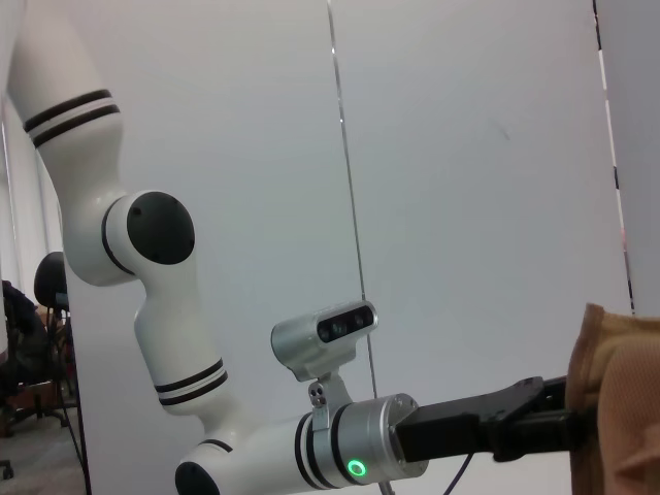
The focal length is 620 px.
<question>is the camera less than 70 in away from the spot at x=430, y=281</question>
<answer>Yes</answer>
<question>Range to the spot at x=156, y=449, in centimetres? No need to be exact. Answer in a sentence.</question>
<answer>The distance from the camera to the spot at x=156, y=449 is 84 cm.</answer>
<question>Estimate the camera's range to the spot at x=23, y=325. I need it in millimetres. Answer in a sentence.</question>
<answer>Measured from the camera, the spot at x=23, y=325 is 3107 mm away.</answer>
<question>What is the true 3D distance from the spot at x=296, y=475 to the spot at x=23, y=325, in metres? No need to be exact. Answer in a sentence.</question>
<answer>A string stretched from the spot at x=296, y=475 to the spot at x=23, y=325 would measure 2.99 m.</answer>
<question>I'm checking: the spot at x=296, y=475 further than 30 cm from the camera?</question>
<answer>Yes</answer>
